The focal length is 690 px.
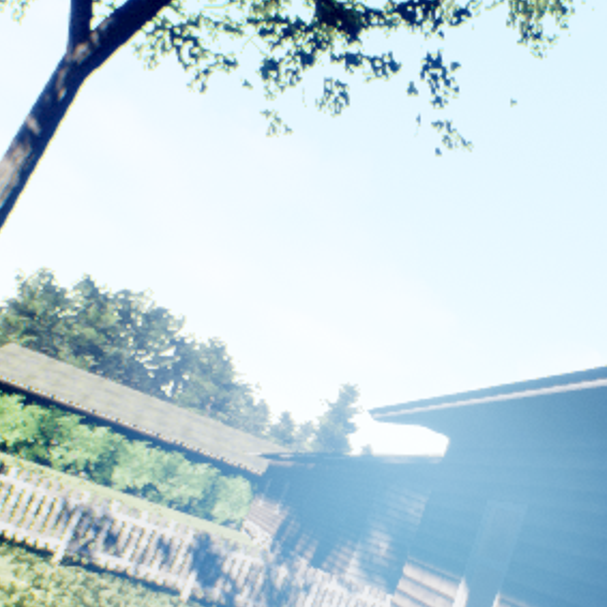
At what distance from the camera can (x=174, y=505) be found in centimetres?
3839

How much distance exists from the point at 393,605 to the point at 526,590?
365 centimetres

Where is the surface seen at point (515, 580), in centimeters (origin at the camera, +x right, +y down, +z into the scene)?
(241, 317, 716)

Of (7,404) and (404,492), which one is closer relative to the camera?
(404,492)

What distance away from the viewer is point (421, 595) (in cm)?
926

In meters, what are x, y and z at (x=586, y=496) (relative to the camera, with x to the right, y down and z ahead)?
(2.98, 2.04, 6.64)

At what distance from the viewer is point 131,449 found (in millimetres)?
38261

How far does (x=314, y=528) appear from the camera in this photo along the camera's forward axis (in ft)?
76.3

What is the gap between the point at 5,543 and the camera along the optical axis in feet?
42.8

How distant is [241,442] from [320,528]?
23.4 m

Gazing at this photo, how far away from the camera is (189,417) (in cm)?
4634

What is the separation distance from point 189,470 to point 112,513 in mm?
25819

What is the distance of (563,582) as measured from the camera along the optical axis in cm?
634

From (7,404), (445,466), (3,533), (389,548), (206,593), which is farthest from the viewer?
(7,404)

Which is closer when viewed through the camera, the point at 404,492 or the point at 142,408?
the point at 404,492

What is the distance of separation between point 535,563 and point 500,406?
5.96 feet

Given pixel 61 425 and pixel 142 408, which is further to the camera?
pixel 142 408

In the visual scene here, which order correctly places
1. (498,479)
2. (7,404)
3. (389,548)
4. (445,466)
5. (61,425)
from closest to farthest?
(498,479) < (445,466) < (389,548) < (7,404) < (61,425)

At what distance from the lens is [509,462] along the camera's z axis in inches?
337

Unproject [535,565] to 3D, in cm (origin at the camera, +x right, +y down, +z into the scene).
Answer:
(255, 291, 694)

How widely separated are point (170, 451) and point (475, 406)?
3662 centimetres

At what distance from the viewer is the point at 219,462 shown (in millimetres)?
42372

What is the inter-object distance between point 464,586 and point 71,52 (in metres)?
11.0
